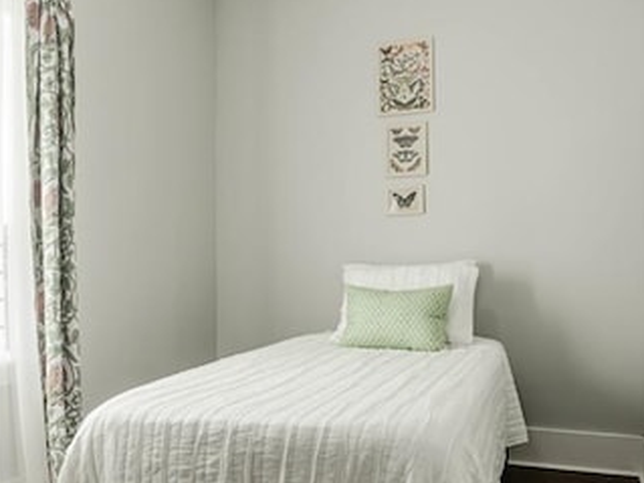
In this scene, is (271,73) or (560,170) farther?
(271,73)

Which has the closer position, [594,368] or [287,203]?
[594,368]

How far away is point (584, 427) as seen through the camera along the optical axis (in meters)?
3.15

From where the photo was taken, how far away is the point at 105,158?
3.04 m

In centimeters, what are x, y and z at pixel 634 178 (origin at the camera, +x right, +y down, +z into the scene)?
(156, -31, 314)

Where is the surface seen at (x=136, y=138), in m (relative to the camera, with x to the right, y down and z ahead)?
(-0.94, -0.51, 3.27)

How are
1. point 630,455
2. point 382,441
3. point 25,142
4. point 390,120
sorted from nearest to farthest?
point 382,441, point 25,142, point 630,455, point 390,120

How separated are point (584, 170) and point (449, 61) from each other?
0.93 m

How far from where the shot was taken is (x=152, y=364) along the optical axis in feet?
10.8

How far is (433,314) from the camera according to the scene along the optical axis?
9.43ft

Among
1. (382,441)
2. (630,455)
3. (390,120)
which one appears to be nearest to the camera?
(382,441)

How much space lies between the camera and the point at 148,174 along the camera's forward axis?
335cm

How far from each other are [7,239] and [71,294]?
1.04 feet

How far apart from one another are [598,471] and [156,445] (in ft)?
7.97

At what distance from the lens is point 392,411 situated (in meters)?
1.60

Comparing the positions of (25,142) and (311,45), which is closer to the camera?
(25,142)

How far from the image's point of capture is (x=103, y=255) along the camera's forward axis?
2985 mm

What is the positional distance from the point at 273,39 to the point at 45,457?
2657mm

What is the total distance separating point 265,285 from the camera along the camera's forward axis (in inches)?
152

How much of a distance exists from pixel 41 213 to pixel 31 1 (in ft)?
2.74

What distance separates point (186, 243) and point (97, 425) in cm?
209

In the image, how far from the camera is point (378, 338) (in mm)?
2865

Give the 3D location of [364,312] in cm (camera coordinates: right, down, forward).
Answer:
(20, 34, 297)
